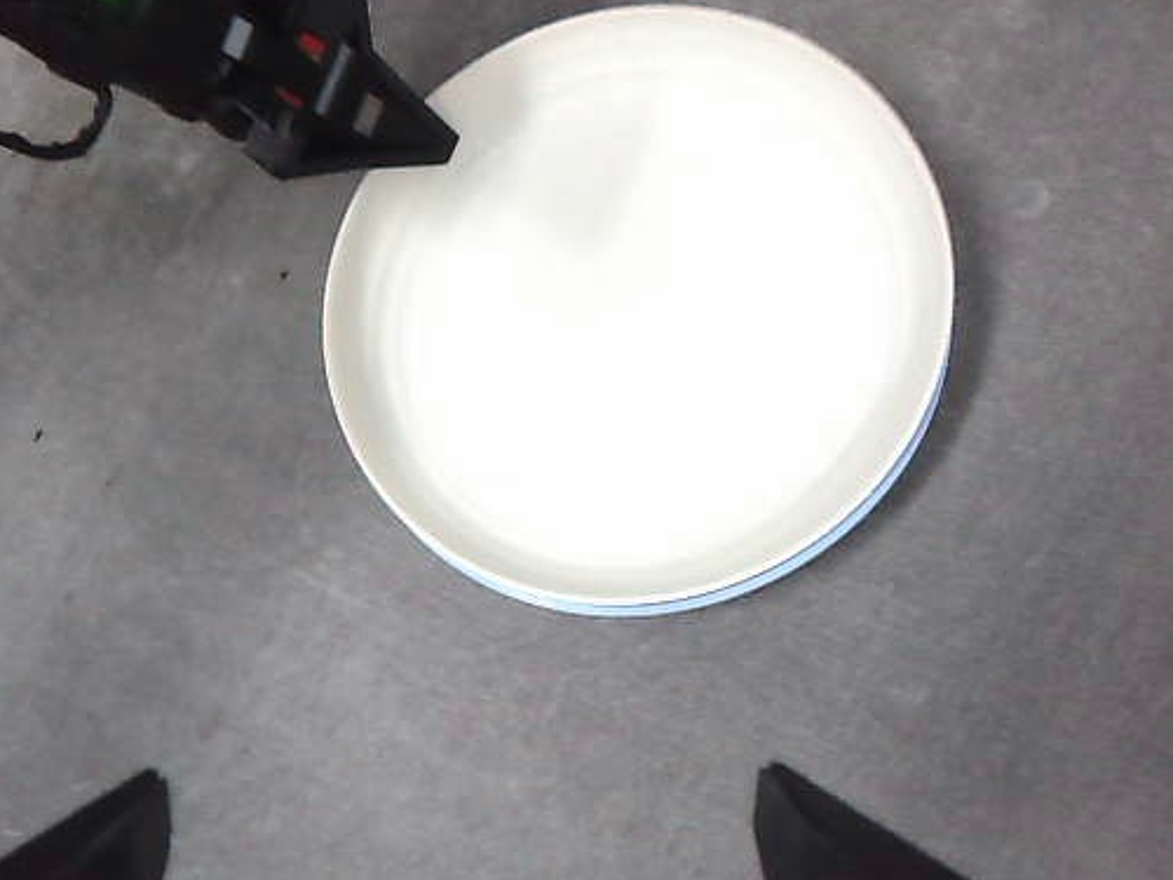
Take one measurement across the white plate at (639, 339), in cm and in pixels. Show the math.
Physical size ≈ 21.5 cm
Edge pixels: (324, 310), (951, 310)
Apparent size = 951 - 324 = 627 px
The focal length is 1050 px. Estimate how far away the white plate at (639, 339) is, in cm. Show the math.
Distance from the camera = focal length * physical size / apparent size = 1050 * 21.5 / 627 = 36.0 cm
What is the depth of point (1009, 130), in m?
0.373
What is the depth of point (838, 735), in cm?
32.8
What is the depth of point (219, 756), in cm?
37.9
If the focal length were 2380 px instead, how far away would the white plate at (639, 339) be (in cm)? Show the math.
Distance from the camera = focal length * physical size / apparent size = 2380 * 21.5 / 627 = 81.6 cm
